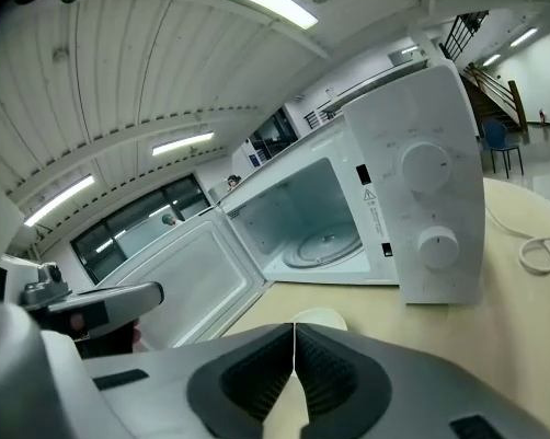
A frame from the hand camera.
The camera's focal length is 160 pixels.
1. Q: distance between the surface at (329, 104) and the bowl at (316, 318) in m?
3.08
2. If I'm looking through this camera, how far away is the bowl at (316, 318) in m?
0.20
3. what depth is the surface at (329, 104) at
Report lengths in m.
2.39
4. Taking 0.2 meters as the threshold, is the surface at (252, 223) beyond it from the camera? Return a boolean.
true
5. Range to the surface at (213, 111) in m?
2.90
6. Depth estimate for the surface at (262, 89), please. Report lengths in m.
2.94
